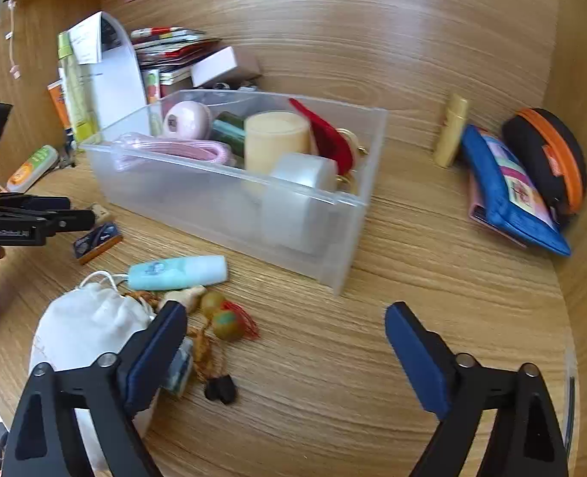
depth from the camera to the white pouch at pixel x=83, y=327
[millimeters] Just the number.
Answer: 98
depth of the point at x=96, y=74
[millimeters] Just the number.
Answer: 266
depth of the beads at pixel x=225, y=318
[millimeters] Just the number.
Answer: 139
